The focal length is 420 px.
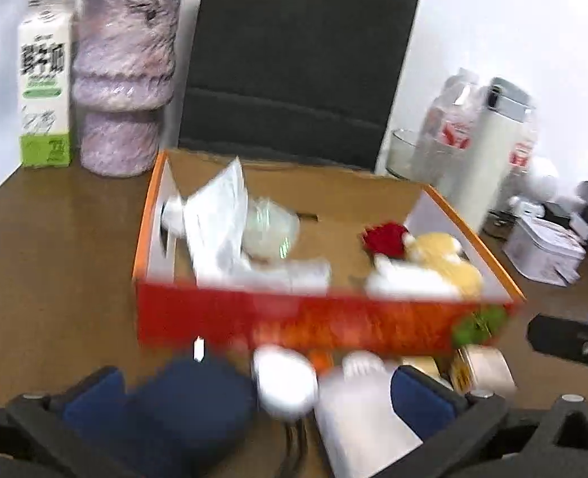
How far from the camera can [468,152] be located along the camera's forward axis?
52.9 centimetres

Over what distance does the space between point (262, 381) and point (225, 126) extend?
332 mm

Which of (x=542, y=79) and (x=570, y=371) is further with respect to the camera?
(x=542, y=79)

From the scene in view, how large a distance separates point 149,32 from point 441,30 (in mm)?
409

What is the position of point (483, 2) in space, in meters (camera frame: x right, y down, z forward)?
(0.292, -0.360, 0.519)

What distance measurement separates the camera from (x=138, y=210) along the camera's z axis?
1.474 feet

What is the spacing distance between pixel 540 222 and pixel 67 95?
2.194 ft

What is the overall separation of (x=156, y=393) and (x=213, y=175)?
279mm

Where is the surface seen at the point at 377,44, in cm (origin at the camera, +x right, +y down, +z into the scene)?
(10.1, -22.9, 45.3)

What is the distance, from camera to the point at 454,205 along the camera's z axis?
22.11 inches

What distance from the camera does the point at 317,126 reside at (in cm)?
50.3

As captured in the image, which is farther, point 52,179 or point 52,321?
point 52,179

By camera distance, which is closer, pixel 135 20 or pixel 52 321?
pixel 52 321

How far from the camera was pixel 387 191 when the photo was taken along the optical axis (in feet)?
1.658

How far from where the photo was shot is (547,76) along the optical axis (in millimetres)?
585

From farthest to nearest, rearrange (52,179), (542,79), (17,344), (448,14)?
(542,79)
(448,14)
(52,179)
(17,344)

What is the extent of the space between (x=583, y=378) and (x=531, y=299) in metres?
0.134

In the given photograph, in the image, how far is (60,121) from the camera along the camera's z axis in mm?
471

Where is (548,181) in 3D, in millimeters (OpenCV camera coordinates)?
(435, -104, 619)

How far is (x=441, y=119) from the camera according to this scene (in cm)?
58.7

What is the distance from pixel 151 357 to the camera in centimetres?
28.5

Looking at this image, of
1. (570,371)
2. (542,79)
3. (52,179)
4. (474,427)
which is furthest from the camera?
(542,79)

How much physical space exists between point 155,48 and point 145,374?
36.2 centimetres
